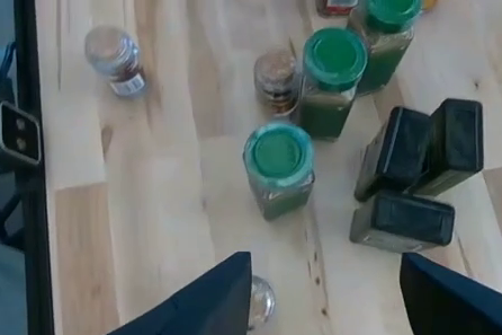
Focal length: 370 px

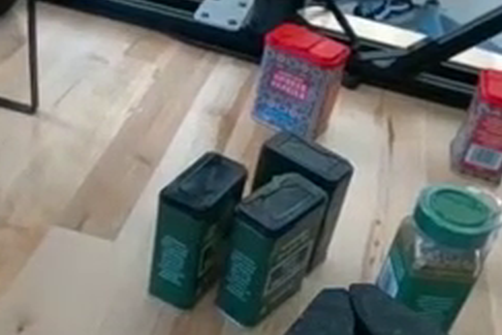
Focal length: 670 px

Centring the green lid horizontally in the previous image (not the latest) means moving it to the left.
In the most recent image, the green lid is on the right.
